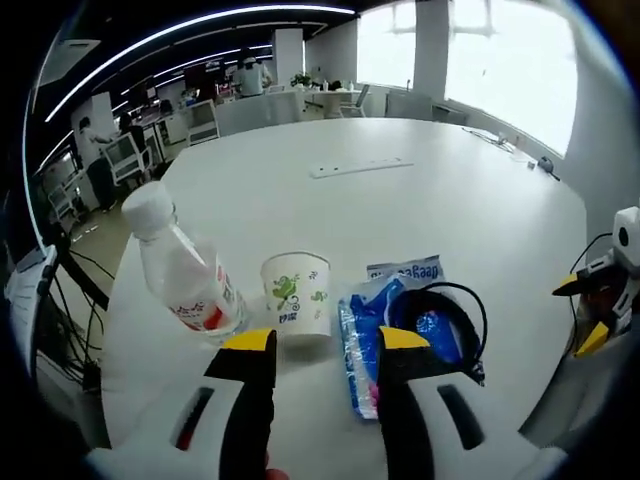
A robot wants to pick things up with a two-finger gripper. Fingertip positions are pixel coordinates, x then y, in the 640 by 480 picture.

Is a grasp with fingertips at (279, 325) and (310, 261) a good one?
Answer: No

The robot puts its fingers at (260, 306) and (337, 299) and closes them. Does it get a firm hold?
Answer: Yes

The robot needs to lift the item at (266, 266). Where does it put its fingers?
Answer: [[257, 311], [342, 295]]

